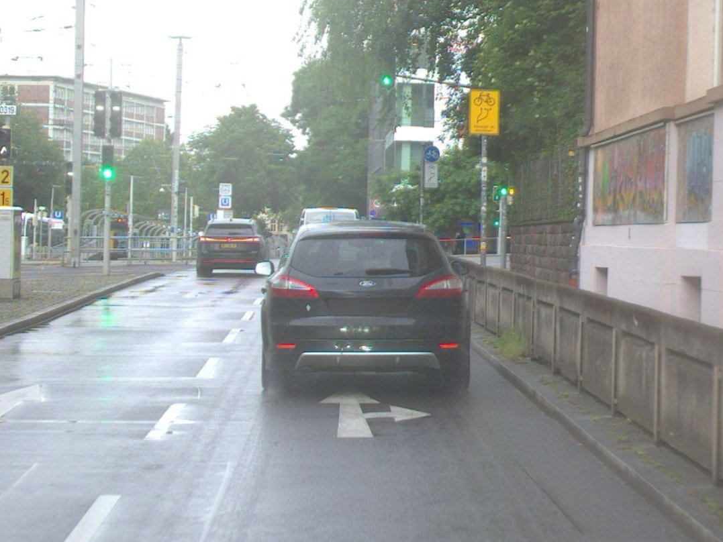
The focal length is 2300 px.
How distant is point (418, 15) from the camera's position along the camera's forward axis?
167 feet

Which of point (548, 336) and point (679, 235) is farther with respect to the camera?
point (679, 235)

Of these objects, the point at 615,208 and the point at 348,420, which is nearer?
the point at 348,420

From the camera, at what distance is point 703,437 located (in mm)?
13010

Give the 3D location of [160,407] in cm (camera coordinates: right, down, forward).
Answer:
(-156, 105, 1785)

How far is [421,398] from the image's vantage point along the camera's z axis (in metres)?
18.9

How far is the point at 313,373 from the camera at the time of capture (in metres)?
18.7

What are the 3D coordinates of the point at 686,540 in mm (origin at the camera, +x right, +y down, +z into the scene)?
(1516, 1253, 10715)

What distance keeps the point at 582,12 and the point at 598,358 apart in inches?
1021

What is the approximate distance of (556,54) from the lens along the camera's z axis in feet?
141

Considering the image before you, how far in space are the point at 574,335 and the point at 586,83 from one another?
2290cm

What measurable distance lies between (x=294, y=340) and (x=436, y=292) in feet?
4.04

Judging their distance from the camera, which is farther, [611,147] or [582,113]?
[582,113]

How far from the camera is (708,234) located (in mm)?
26430

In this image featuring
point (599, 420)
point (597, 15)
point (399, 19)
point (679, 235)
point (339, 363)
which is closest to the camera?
point (599, 420)

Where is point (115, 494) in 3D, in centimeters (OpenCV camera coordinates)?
(-131, 119, 1232)

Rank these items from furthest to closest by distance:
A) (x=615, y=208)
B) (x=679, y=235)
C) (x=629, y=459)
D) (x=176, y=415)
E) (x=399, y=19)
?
(x=399, y=19) > (x=615, y=208) > (x=679, y=235) > (x=176, y=415) > (x=629, y=459)

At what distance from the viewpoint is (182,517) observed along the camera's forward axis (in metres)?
11.4

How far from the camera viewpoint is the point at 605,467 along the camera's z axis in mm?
13728

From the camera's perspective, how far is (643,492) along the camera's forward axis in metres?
12.6

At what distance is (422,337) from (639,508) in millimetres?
6862

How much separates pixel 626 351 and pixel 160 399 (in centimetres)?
407

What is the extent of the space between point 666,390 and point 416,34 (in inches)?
1461
